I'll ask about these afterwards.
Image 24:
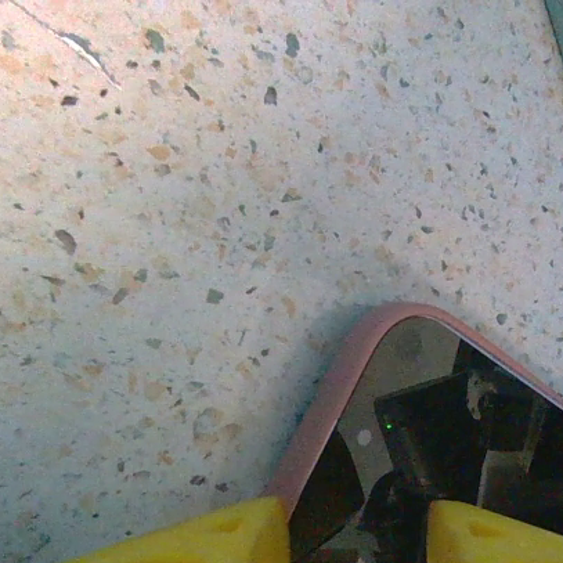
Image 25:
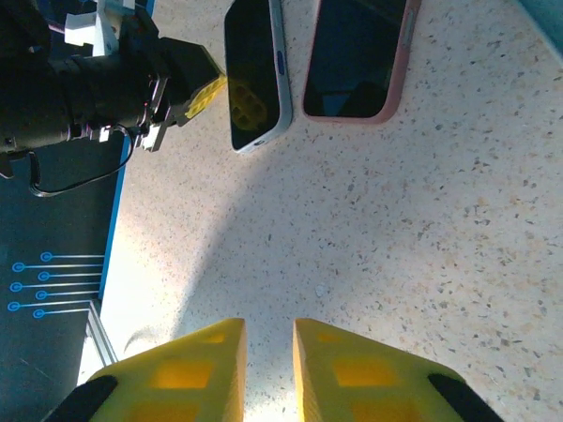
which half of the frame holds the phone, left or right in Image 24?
right

